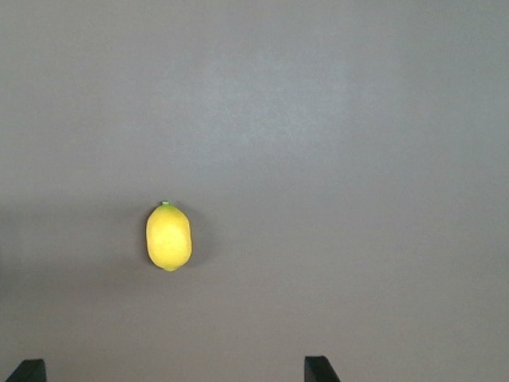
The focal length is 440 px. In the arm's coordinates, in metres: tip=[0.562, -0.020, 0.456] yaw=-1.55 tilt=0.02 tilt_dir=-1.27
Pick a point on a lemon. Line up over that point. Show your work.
Lemon: pixel (168, 237)
Going straight down, the gripper lands at: (187, 210)
Offset right in the image ≈ -0.026 m
Offset up in the image ≈ -0.026 m
Image right, in the arm's axes = (cos(yaw), sin(yaw)) = (cos(-1.55), sin(-1.55)) = (0.021, -1.000)
Image up, in the arm's axes = (-sin(yaw), cos(yaw)) = (1.000, 0.021)
Move = offset right × image right + offset up × image up = -0.026 × (0.021, -1.000) + (-0.026) × (1.000, 0.021) = (-0.027, 0.025) m
New position = tip + move = (0.562, -0.020) + (-0.027, 0.025) = (0.535, 0.005) m
Length of the move = √((-0.027)² + 0.025²) = 0.037 m
Lined up already (within 0.02 m)? 0.037 ≥ 0.02, so no
